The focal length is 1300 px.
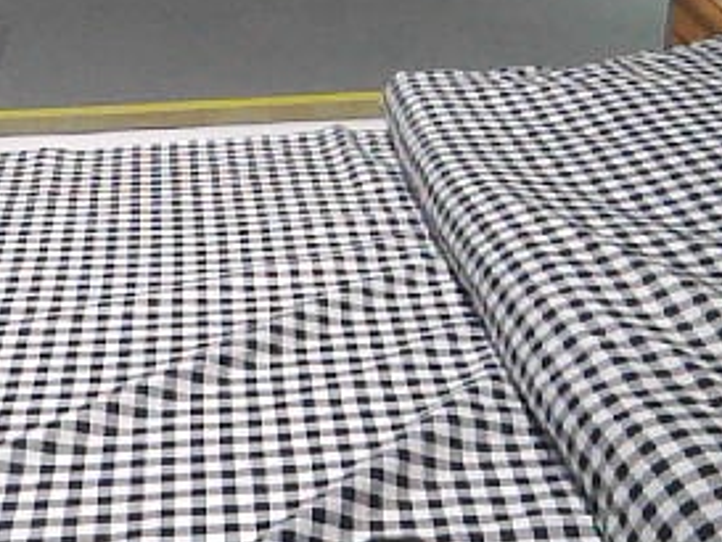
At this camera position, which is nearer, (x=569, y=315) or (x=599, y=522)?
(x=599, y=522)

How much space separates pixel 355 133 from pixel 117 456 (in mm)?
647

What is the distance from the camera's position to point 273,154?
4.674ft

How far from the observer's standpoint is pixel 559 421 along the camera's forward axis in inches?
34.39

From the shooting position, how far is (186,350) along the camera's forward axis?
3.415 ft

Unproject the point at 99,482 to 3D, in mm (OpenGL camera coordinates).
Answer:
(-178, -144, -882)

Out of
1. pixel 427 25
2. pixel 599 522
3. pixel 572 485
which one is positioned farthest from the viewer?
pixel 427 25

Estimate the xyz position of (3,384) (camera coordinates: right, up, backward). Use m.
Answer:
(-0.275, -0.088, -1.000)

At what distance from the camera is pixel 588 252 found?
1.009 m

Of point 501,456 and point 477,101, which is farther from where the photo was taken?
point 477,101

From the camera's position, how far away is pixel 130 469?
89.8 centimetres

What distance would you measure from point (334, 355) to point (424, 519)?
0.216 meters

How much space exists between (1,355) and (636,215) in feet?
1.743

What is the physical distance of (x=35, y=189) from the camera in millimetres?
1351

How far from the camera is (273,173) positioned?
1.375m

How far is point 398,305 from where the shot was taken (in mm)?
1100

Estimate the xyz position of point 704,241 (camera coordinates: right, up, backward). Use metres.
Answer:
(0.270, 0.022, -1.030)

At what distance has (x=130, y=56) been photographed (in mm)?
3473

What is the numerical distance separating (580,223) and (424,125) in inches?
10.97

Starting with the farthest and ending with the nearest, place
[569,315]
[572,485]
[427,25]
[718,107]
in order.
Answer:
[427,25], [718,107], [569,315], [572,485]

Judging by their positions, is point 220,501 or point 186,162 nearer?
point 220,501

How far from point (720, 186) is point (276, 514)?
50.5cm

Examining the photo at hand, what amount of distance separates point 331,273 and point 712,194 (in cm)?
33.3
